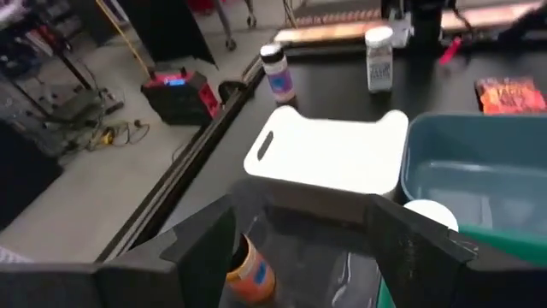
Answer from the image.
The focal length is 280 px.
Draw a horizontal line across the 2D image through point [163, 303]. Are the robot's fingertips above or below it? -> Above
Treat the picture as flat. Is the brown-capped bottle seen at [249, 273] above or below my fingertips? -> Below
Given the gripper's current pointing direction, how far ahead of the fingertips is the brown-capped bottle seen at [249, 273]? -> 5.0 inches
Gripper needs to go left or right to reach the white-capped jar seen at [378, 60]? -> Right
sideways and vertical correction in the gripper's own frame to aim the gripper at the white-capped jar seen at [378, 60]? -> 6.5 inches to the right and 1.9 inches up
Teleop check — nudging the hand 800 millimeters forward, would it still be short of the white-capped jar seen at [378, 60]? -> No
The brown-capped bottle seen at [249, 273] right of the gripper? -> No
